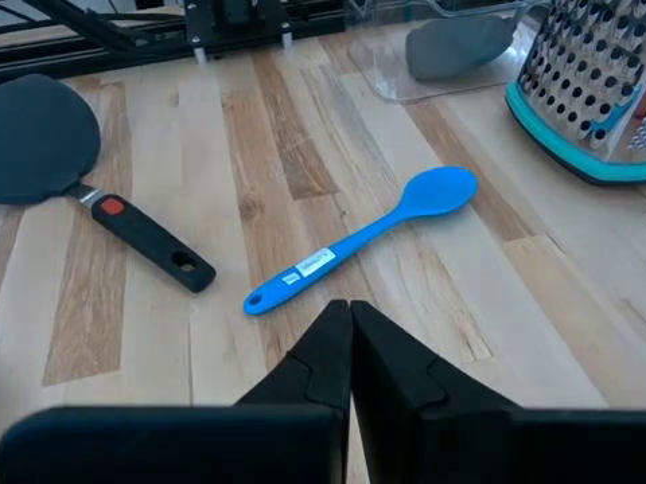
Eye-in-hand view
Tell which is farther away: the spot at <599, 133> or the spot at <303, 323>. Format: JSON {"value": "spot at <599, 133>"}
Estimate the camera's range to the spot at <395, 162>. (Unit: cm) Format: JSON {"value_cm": 38.0}
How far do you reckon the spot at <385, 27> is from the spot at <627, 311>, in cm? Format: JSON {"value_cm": 31.3}
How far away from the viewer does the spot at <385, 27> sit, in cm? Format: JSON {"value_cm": 41.7}
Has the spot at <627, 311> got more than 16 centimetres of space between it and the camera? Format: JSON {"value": true}
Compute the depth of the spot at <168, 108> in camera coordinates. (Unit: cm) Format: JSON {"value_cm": 45.5}
